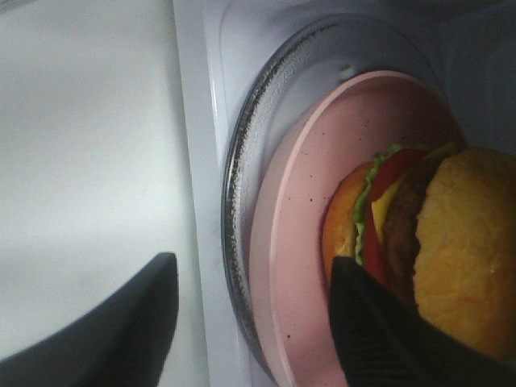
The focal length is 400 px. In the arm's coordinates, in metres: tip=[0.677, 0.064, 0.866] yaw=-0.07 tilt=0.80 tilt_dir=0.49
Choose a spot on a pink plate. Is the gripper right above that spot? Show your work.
Pink plate: at (314, 185)
Where the gripper would land: (103, 244)
Error right in the picture ≈ 0.082 m
Error up in the picture ≈ 0.031 m
Picture right, in the arm's axes = (cos(yaw), sin(yaw)) = (cos(-0.07), sin(-0.07)) = (0.998, -0.070)
Picture up, in the arm's axes = (-sin(yaw), cos(yaw)) = (0.070, 0.998)
Move = error right × picture right + error up × picture up = 0.082 × (0.998, -0.070) + 0.031 × (0.070, 0.998) = (0.084, 0.025) m
New position = tip + move = (0.677, 0.064) + (0.084, 0.025) = (0.761, 0.089) m
Distance to move = √(0.084² + 0.025²) = 0.088 m
Lined up (within 0.02 m)? 0.088 ≥ 0.02, so no
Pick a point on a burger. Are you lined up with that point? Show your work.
Burger: at (459, 242)
Where the gripper would land: (103, 244)
Error right in the picture ≈ 0.082 m
Error up in the picture ≈ 0.009 m
Picture right, in the arm's axes = (cos(yaw), sin(yaw)) = (cos(-0.07), sin(-0.07)) = (0.998, -0.070)
Picture up, in the arm's axes = (-sin(yaw), cos(yaw)) = (0.070, 0.998)
Move = error right × picture right + error up × picture up = 0.082 × (0.998, -0.070) + 0.009 × (0.070, 0.998) = (0.082, 0.003) m
New position = tip + move = (0.677, 0.064) + (0.082, 0.003) = (0.759, 0.067) m
Distance to move = √(0.082² + 0.003²) = 0.082 m
Lined up (within 0.02 m)? 0.082 ≥ 0.02, so no
